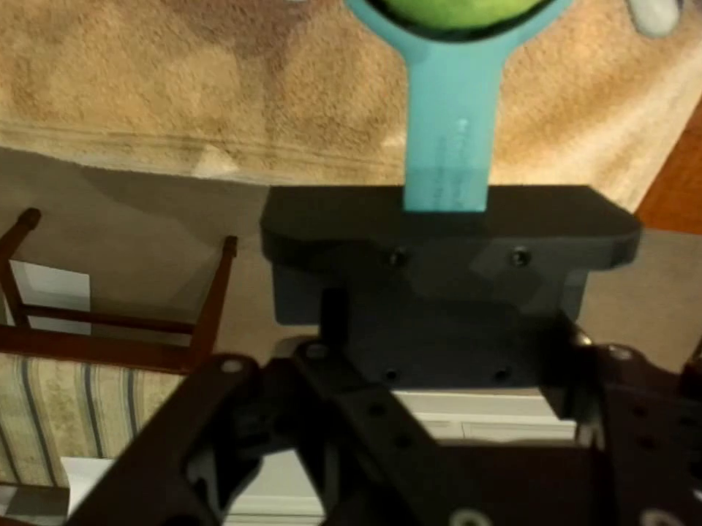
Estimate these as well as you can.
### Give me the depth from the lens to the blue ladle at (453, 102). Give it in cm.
Estimated at 13.5 centimetres.

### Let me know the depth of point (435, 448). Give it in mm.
It's roughly 86 millimetres from the lens.

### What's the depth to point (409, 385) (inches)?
The camera is 6.0 inches from point (409, 385).

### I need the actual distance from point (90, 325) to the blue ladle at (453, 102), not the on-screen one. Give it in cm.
The distance is about 142.1 centimetres.

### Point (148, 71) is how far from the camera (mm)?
Looks like 290 millimetres.

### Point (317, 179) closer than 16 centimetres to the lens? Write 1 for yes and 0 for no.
0

